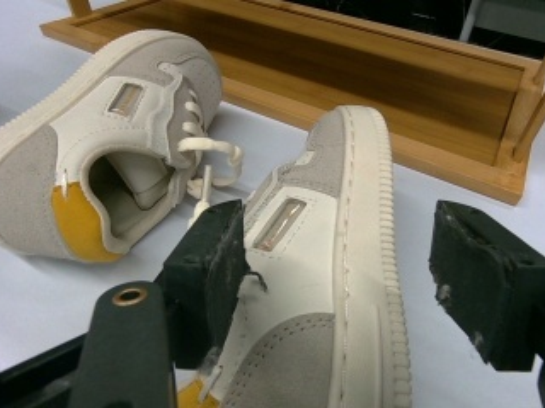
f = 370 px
Is the spot at 450,50 more distant from the camera than 8 inches?

Yep

Is the spot at 36,203 more distant from the camera than 4 inches?

Yep

Is the spot at 368,294 more distant from the camera than 6.4 inches?

Nope

Is the spot at 220,277 more distant from the camera than 6 inches?

Nope

